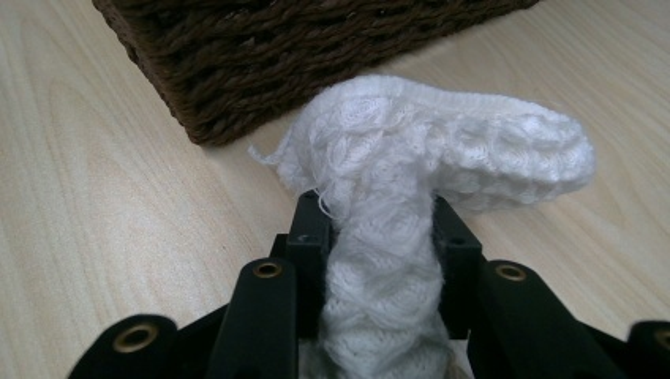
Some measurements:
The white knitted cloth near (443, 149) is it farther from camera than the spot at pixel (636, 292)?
No
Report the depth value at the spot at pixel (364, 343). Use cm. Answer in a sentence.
The distance from the camera to the spot at pixel (364, 343) is 6.7 cm.
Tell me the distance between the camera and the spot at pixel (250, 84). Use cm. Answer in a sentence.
The estimated depth of the spot at pixel (250, 84) from the camera is 12.6 cm.
